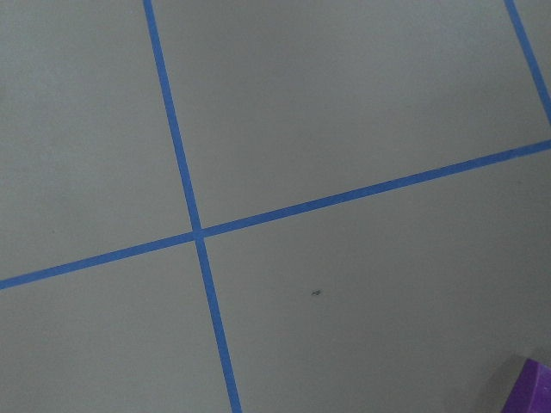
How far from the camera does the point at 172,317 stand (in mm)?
424

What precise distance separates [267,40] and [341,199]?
20.0cm

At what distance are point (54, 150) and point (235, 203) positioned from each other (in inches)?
8.54

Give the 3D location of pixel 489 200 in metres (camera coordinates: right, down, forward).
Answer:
(0.223, -0.008, 0.418)

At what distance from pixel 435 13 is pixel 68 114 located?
1.413ft

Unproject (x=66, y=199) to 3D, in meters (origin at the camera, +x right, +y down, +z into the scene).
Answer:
(-0.233, -0.011, 0.446)

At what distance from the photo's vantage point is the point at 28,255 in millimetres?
441

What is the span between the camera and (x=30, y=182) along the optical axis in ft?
1.48

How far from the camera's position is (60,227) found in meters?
0.44

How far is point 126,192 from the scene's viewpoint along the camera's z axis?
443 mm

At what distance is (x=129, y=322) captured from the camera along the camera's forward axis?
426 mm

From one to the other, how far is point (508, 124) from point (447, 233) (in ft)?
0.45

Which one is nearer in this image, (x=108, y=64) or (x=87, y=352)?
(x=87, y=352)

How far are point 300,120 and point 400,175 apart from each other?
0.12m

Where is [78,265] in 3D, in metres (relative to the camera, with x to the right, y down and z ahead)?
(-0.215, 0.062, 0.436)

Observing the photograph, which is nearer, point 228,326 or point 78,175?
point 228,326

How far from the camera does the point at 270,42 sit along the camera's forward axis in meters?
0.45

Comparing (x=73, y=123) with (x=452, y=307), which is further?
(x=73, y=123)

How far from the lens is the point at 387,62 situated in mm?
443

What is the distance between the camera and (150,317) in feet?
1.39

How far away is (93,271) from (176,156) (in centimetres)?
15.5
